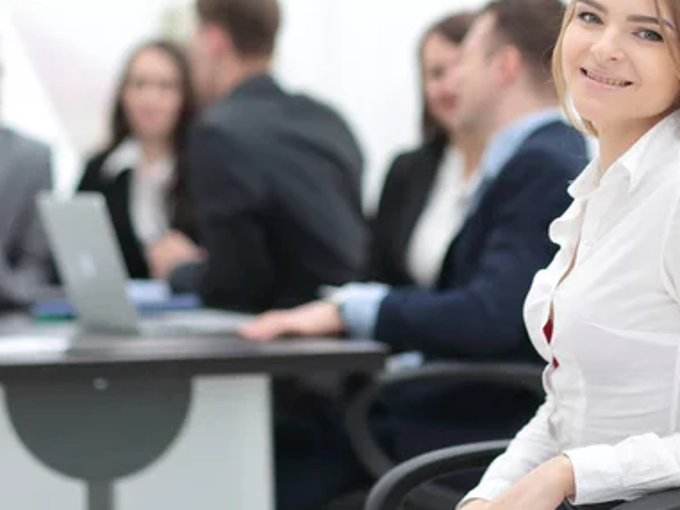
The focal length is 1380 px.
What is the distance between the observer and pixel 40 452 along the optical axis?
8.33ft

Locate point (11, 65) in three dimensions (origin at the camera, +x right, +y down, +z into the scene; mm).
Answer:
(-1499, -869, 6355)

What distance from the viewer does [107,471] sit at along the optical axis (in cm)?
253

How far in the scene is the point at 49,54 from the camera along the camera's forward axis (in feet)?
21.3

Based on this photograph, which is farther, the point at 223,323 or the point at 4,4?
the point at 4,4

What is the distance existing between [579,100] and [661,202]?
0.18 metres

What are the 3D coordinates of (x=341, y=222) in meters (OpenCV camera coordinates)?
(0.00, -0.08, 3.23)

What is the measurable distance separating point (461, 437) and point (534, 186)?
0.49 m

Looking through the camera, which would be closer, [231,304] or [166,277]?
[231,304]

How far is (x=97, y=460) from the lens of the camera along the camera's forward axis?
2514mm

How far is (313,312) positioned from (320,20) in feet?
13.3

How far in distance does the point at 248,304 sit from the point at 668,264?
180 centimetres

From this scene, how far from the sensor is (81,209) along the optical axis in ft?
8.78

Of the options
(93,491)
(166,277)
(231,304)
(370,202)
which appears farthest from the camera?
(370,202)

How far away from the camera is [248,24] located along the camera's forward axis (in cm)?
346

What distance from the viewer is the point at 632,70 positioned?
1526 millimetres

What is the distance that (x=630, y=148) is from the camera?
156 cm

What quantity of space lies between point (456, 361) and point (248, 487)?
46cm

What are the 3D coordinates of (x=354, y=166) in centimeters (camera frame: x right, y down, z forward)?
(4, -22, 340)

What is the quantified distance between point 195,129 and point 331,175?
1.12 ft

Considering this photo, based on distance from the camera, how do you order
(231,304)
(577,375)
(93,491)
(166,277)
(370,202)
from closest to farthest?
(577,375)
(93,491)
(231,304)
(166,277)
(370,202)

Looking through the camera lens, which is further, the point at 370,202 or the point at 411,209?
the point at 370,202

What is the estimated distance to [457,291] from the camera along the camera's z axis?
250 centimetres
